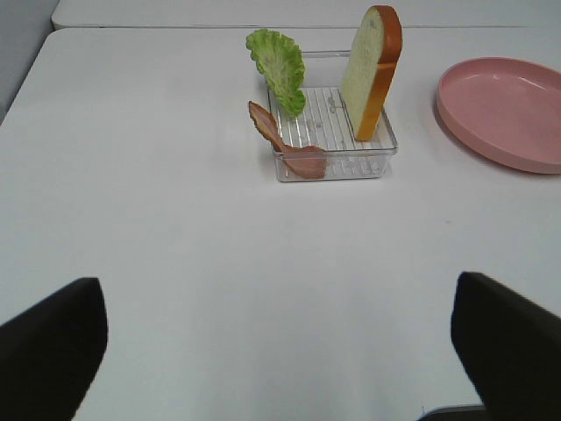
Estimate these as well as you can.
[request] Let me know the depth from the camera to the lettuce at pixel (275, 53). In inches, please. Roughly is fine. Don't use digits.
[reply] Twenty-two inches.
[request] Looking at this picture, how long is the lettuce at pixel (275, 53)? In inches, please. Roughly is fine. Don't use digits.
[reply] Four inches.
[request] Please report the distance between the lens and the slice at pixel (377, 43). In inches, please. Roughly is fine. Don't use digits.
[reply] Eighteen inches.
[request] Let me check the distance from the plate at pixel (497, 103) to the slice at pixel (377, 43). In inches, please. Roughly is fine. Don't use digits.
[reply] Nine inches.
